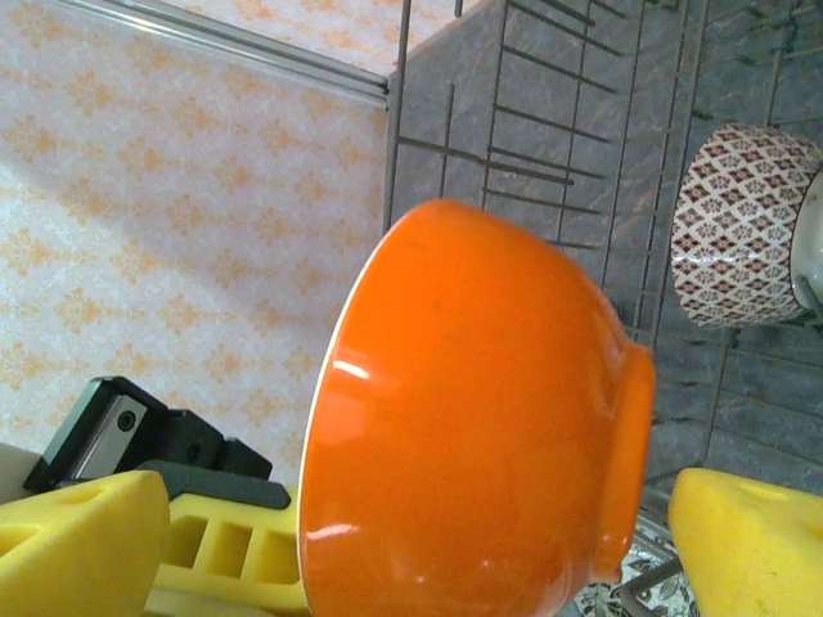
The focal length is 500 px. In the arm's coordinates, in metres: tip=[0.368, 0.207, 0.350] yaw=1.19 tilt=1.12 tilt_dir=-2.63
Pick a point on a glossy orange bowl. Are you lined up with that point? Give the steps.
Glossy orange bowl: pixel (479, 433)
Going straight down, the gripper lands at: (418, 493)
Gap right in the image ≈ 0.013 m
Gap up in the image ≈ 0.012 m
Image right, in the arm's axes = (cos(yaw), sin(yaw)) = (cos(1.19), sin(1.19)) = (0.372, 0.928)
Image up, in the arm's axes = (-sin(yaw), cos(yaw)) = (-0.928, 0.372)
Move = gap right * image right + gap up * image up = 0.013 * (0.372, 0.928) + 0.012 * (-0.928, 0.372) = (-0.006, 0.017) m
Target = tip + move = (0.368, 0.207) + (-0.006, 0.017) = (0.362, 0.224) m
Length of the move = sqrt((-0.006)^2 + 0.017^2) = 0.018 m
Lined up (within 0.02 m)? 0.018 < 0.02, so yes
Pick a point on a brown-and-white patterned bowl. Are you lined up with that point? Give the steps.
Brown-and-white patterned bowl: pixel (750, 174)
Going straight down, the gripper lands at: (418, 493)
Gap right in the image ≈ -0.027 m, after correcting for the viewing angle (in raw pixels, the point is right of the landing spot)
Gap up in the image ≈ 0.118 m
Image right, in the arm's axes = (cos(yaw), sin(yaw)) = (cos(1.19), sin(1.19)) = (0.372, 0.928)
Image up, in the arm's axes = (-sin(yaw), cos(yaw)) = (-0.928, 0.372)
Move = gap right * image right + gap up * image up = -0.027 * (0.372, 0.928) + 0.118 * (-0.928, 0.372) = (-0.120, 0.019) m
Target = tip + move = (0.368, 0.207) + (-0.120, 0.019) = (0.248, 0.226) m
Length of the move = sqrt((-0.120)^2 + 0.019^2) = 0.121 m
Lined up (within 0.02 m)? 0.121 >= 0.02, so no
